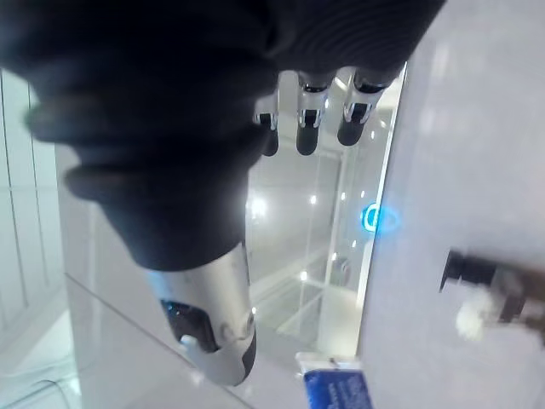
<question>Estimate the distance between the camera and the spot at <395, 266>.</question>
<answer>0.478 m</answer>
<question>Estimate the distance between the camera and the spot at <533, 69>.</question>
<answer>0.348 m</answer>
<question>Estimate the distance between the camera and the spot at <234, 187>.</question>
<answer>0.066 m</answer>
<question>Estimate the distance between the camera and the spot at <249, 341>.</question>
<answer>0.089 m</answer>
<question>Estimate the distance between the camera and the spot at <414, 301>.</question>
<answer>0.465 m</answer>
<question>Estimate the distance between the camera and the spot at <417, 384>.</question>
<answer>0.476 m</answer>
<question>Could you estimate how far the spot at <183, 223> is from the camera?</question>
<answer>0.062 m</answer>
